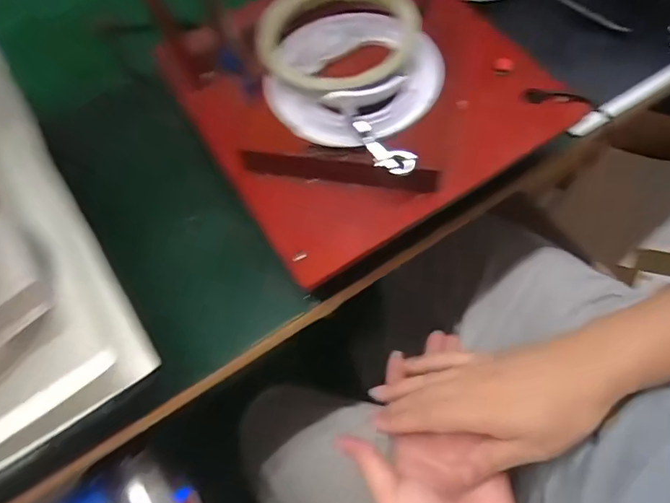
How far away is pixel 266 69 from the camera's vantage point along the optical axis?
0.36m

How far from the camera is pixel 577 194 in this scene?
1.01 meters

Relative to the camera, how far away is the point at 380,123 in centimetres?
34.5

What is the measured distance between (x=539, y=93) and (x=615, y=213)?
2.616 feet

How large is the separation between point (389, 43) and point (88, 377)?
12.80 inches

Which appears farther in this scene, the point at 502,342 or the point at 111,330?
the point at 502,342

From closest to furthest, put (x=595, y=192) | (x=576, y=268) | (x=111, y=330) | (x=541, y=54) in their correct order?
(x=111, y=330)
(x=541, y=54)
(x=576, y=268)
(x=595, y=192)

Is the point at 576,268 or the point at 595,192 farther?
the point at 595,192

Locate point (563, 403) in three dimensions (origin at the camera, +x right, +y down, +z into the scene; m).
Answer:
(0.165, 0.110, 0.318)

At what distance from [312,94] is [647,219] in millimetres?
1004

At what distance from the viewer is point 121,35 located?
1.851 feet

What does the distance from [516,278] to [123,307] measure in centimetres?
41.8

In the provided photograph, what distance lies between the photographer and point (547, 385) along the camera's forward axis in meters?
0.33

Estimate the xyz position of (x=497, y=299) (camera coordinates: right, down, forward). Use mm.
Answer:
(192, 56, 528)

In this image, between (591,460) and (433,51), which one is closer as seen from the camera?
(591,460)

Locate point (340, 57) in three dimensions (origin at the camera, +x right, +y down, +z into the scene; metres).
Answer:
(0.005, -0.161, 0.384)

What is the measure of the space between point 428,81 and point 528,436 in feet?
0.91

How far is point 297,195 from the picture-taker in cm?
36.7

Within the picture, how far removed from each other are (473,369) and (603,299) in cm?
25.3

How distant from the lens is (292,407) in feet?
2.16

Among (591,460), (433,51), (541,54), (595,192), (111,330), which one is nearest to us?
(111,330)

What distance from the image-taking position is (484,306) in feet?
1.74

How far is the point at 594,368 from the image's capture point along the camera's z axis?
0.32 meters
